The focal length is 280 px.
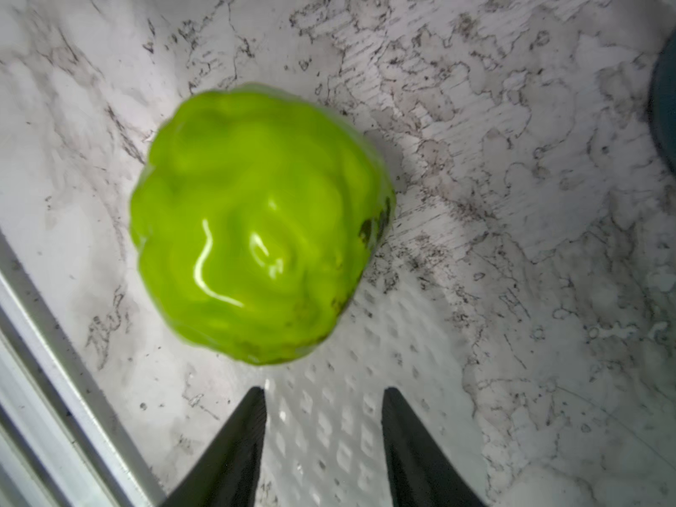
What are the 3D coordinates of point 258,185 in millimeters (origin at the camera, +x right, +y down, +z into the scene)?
(-19, -15, 65)

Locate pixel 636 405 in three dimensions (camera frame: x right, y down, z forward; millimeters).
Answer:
(152, 72, 154)

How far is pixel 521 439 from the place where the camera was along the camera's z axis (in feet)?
0.503

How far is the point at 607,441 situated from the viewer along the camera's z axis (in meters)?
0.156

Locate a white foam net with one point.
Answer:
(325, 430)

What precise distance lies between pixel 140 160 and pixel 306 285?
104mm

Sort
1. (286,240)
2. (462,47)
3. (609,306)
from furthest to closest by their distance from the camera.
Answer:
(609,306) > (462,47) > (286,240)

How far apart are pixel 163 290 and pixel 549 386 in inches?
7.03

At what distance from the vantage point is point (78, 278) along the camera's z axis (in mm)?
127

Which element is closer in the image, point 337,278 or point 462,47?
point 337,278

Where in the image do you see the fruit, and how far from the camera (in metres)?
(254, 219), 0.065 metres

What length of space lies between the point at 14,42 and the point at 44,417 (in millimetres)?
162

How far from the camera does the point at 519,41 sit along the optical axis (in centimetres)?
12.3

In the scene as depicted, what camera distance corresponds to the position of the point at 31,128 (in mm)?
115

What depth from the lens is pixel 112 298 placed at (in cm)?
12.9

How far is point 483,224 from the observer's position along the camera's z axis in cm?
13.4

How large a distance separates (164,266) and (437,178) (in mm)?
113

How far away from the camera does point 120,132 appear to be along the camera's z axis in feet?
0.385

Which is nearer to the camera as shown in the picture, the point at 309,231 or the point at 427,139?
the point at 309,231
